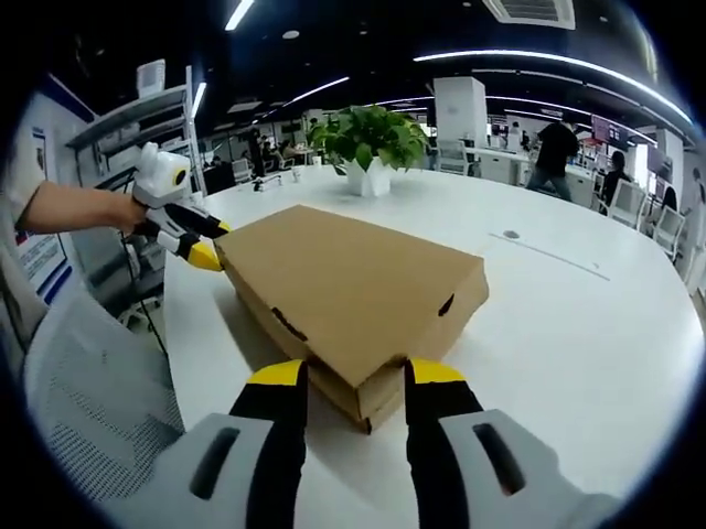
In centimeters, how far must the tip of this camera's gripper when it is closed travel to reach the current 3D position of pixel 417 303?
4.0

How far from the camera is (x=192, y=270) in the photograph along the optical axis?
0.410 m

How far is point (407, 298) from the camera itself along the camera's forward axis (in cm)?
13.8

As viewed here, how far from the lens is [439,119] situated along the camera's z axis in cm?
454.9

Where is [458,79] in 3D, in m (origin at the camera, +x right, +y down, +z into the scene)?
(2.398, -4.155, 3.722)

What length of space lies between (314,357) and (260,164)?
244.69 inches

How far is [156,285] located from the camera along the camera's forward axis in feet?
5.430

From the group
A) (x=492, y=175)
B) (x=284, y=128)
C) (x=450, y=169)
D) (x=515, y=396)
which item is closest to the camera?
(x=515, y=396)

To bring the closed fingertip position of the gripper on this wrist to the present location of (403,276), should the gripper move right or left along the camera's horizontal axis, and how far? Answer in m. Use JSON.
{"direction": "right", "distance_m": 0.022}

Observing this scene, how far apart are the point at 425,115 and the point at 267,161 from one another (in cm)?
439.7

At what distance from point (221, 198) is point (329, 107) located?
6212mm

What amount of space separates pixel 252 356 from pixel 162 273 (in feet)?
7.864

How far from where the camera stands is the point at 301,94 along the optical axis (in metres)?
4.929

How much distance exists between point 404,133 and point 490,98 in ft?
21.753

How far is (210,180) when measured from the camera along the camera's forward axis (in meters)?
2.216

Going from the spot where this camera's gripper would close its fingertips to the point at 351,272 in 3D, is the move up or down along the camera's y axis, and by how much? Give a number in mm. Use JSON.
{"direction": "up", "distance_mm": 47}

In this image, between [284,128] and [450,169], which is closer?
[450,169]

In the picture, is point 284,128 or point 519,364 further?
point 284,128

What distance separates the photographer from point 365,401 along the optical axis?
10.1 cm

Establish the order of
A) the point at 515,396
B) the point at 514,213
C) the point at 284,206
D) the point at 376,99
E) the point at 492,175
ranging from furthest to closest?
1. the point at 376,99
2. the point at 492,175
3. the point at 284,206
4. the point at 514,213
5. the point at 515,396

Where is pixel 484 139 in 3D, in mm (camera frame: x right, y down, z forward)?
(3149, -2920, 4392)

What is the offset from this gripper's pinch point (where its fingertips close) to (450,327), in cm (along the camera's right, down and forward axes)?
(5.5, -0.9, 1.7)

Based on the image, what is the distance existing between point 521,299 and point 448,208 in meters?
0.369

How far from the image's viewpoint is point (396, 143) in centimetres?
59.7

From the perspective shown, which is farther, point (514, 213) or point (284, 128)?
point (284, 128)

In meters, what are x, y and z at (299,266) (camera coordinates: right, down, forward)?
(-0.043, 0.004, 0.181)

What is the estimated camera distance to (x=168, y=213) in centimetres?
23.9
